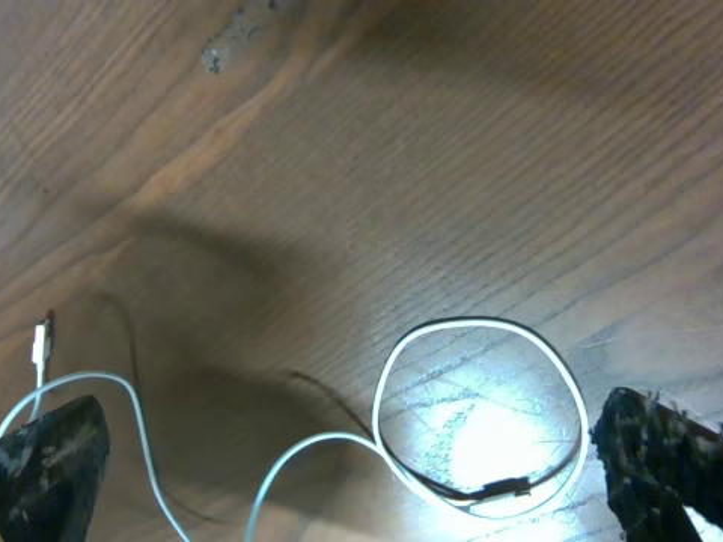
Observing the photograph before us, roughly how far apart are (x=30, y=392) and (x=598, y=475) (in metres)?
0.35

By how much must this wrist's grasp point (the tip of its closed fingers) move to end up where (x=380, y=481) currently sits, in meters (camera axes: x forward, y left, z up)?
(0.177, -0.014, -0.082)

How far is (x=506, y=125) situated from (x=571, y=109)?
0.03 meters

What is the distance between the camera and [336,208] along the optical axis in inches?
9.95

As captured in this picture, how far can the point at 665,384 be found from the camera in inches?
8.97

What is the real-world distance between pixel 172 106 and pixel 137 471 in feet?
0.76

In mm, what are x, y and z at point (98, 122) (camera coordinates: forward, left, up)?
(279, 154, 87)

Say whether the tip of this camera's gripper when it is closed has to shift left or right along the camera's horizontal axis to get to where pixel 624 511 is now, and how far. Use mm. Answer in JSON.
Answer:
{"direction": "right", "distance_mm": 51}

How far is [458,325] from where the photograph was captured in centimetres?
24.7

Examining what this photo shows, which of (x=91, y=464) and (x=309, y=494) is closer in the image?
(x=91, y=464)

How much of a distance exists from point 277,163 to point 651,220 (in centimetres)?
17.9

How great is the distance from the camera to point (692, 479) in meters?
0.07

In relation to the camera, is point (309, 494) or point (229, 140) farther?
point (309, 494)

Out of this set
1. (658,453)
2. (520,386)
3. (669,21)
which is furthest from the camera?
(520,386)

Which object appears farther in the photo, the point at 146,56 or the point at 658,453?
the point at 146,56

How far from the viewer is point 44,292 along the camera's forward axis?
1.012 ft

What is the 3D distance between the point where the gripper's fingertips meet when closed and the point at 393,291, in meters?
0.16

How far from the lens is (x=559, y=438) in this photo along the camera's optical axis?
244 mm

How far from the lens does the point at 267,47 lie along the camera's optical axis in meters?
0.25

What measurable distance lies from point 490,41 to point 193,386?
0.25 m

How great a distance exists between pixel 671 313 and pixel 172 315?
260 mm

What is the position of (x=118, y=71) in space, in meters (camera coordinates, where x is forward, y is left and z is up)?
(0.270, 0.138, 0.114)

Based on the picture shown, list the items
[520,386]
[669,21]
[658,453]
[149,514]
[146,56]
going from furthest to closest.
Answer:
[149,514], [146,56], [520,386], [669,21], [658,453]

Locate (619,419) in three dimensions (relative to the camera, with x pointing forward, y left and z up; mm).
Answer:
(91, -47, -27)

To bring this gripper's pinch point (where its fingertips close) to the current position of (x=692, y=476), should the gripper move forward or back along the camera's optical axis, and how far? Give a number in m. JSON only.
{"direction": "back", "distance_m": 0.023}

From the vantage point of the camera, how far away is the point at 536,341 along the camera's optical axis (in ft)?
0.78

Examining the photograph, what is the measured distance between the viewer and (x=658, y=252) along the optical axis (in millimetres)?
220
